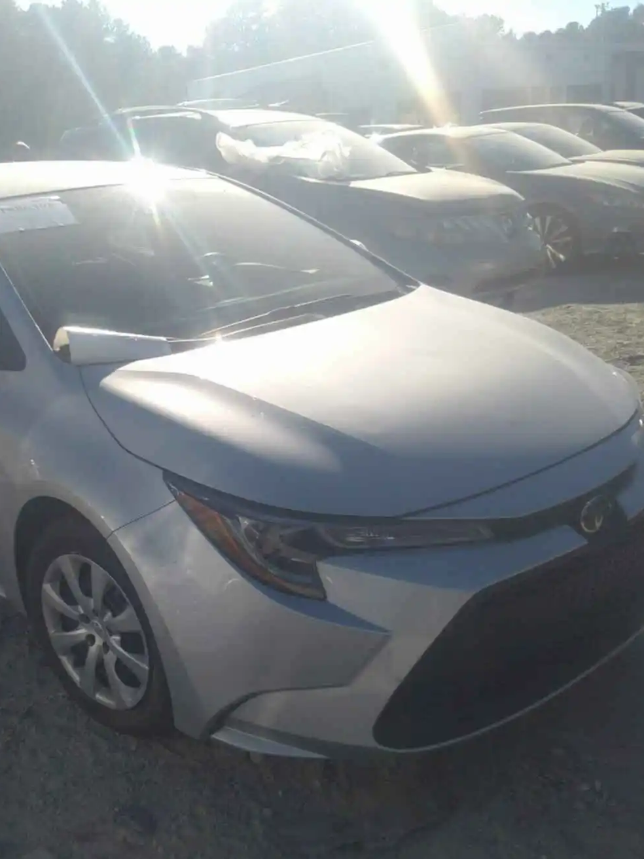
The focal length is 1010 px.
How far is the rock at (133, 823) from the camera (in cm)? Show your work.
Endpoints: (115, 821), (156, 821)
Actual span ≈ 11.3 cm
Span in pixels = 156 - 115 = 41 px
Depth = focal length × actual span / span in pixels = 1010 × 11.3 / 41 = 278.4 cm
